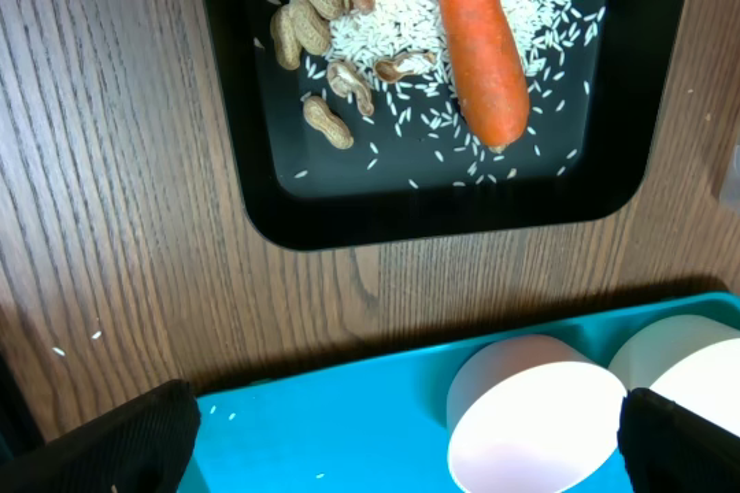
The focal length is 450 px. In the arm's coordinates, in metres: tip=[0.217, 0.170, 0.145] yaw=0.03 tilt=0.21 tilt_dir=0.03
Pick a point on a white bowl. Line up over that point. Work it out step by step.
White bowl: pixel (711, 367)
Going straight down, the gripper lands at: (347, 186)
Error right in the picture ≈ 0.221 m
Error up in the picture ≈ -0.118 m
Picture right, in the arm's axes = (cos(yaw), sin(yaw)) = (cos(0.03), sin(0.03)) = (1.000, 0.030)
Picture up, in the arm's axes = (-sin(yaw), cos(yaw)) = (-0.030, 1.000)
Move = error right * picture right + error up * picture up = 0.221 * (1.000, 0.030) + (-0.118) * (-0.030, 1.000) = (0.225, -0.111) m
New position = tip + move = (0.217, 0.170) + (0.225, -0.111) = (0.442, 0.059) m
Length of the move = sqrt(0.225^2 + (-0.111)^2) = 0.251 m
Already lined up (within 0.02 m)? 0.251 >= 0.02, so no
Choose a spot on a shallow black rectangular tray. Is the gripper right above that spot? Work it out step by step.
Shallow black rectangular tray: pixel (348, 210)
Going straight down, the gripper lands at: (347, 186)
Error right in the picture ≈ 0.001 m
Error up in the picture ≈ -0.010 m
Picture right, in the arm's axes = (cos(yaw), sin(yaw)) = (cos(0.03), sin(0.03)) = (1.000, 0.030)
Picture up, in the arm's axes = (-sin(yaw), cos(yaw)) = (-0.030, 1.000)
Move = error right * picture right + error up * picture up = 0.001 * (1.000, 0.030) + (-0.010) * (-0.030, 1.000) = (0.001, -0.010) m
New position = tip + move = (0.217, 0.170) + (0.001, -0.010) = (0.218, 0.160) m
Length of the move = sqrt(0.001^2 + (-0.010)^2) = 0.010 m
Lined up (within 0.02 m)? 0.010 < 0.02, so yes
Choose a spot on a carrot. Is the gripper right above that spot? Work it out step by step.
Carrot: pixel (485, 62)
Going straight down, the gripper lands at: (347, 186)
Error right in the picture ≈ 0.059 m
Error up in the picture ≈ 0.060 m
Picture right, in the arm's axes = (cos(yaw), sin(yaw)) = (cos(0.03), sin(0.03)) = (1.000, 0.030)
Picture up, in the arm's axes = (-sin(yaw), cos(yaw)) = (-0.030, 1.000)
Move = error right * picture right + error up * picture up = 0.059 * (1.000, 0.030) + 0.060 * (-0.030, 1.000) = (0.057, 0.062) m
New position = tip + move = (0.217, 0.170) + (0.057, 0.062) = (0.274, 0.232) m
Length of the move = sqrt(0.057^2 + 0.062^2) = 0.084 m
Lined up (within 0.02 m)? 0.084 >= 0.02, so no
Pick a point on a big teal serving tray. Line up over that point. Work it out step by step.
Big teal serving tray: pixel (336, 429)
Going straight down, the gripper lands at: (347, 186)
Error right in the picture ≈ -0.016 m
Error up in the picture ≈ -0.171 m
Picture right, in the arm's axes = (cos(yaw), sin(yaw)) = (cos(0.03), sin(0.03)) = (1.000, 0.030)
Picture up, in the arm's axes = (-sin(yaw), cos(yaw)) = (-0.030, 1.000)
Move = error right * picture right + error up * picture up = -0.016 * (1.000, 0.030) + (-0.171) * (-0.030, 1.000) = (-0.011, -0.171) m
New position = tip + move = (0.217, 0.170) + (-0.011, -0.171) = (0.206, -0.001) m
Length of the move = sqrt((-0.011)^2 + (-0.171)^2) = 0.171 m
Already lined up (within 0.02 m)? 0.171 >= 0.02, so no
